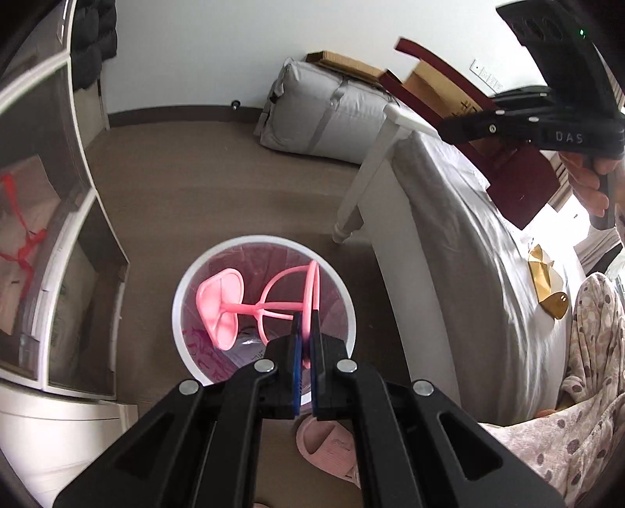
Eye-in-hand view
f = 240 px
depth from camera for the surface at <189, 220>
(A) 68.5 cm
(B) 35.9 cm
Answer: A
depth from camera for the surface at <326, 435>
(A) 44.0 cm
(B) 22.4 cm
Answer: A
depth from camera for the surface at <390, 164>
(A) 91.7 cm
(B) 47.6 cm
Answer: B
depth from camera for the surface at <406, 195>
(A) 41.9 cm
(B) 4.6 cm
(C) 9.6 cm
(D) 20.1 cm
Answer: A
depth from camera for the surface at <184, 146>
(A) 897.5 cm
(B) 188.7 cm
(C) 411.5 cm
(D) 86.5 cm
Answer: D
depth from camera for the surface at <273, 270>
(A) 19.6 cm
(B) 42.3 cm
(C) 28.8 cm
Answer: B
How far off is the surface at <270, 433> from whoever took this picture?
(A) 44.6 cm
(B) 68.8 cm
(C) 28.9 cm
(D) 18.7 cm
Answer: A
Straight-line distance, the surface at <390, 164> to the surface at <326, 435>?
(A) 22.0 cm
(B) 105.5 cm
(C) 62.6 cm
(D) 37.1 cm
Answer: C
